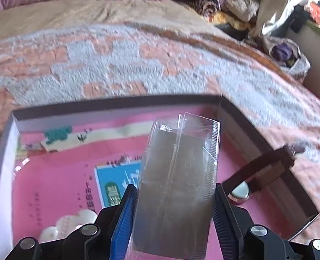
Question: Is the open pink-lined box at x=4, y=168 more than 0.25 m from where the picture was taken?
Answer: No.

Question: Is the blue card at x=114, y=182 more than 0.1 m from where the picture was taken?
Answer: Yes.

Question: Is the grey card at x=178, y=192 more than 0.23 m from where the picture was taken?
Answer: No.

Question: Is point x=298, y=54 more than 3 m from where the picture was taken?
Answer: No.

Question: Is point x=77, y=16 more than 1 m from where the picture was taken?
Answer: No.

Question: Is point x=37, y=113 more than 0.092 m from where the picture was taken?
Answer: Yes.

